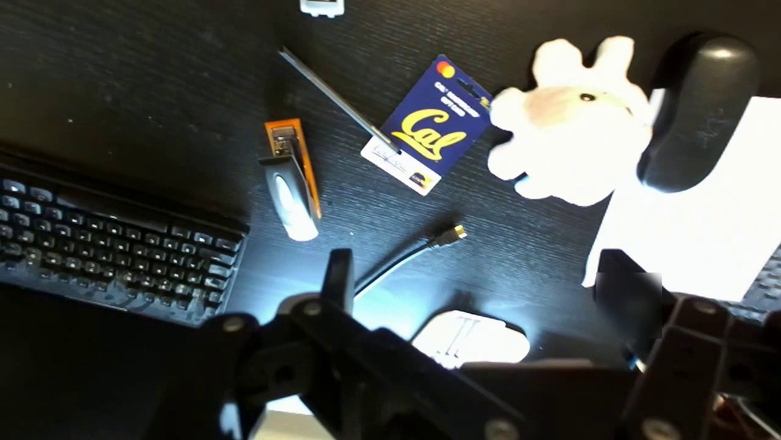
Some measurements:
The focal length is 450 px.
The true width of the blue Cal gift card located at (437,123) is 9.0 centimeters.
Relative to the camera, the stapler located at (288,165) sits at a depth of 40.1 centimeters.
